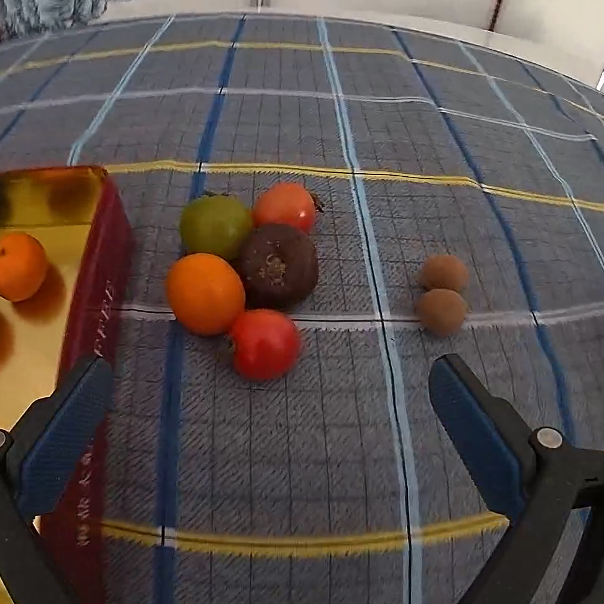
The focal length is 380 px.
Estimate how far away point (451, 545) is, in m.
0.117
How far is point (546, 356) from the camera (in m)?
0.173
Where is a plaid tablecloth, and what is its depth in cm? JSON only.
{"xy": [491, 149], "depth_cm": 28.8}
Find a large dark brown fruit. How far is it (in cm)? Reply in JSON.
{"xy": [277, 267], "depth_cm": 17.9}
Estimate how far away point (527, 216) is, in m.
0.240
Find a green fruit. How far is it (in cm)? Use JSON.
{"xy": [215, 226], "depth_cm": 18.7}
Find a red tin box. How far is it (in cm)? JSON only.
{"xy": [94, 323], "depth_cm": 15.2}
